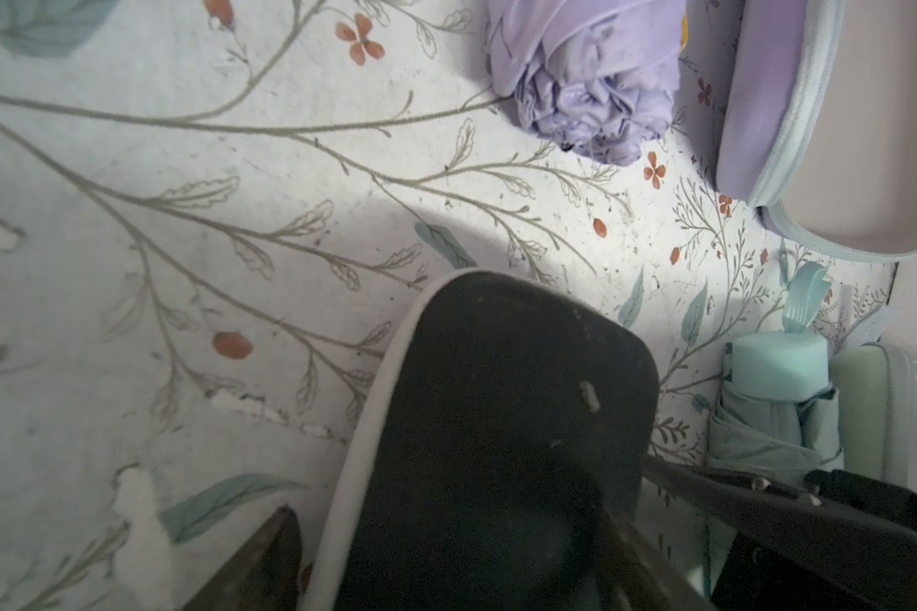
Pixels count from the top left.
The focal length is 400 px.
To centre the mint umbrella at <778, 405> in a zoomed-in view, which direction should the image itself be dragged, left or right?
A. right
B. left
B
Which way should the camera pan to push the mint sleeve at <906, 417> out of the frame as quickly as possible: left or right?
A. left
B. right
A
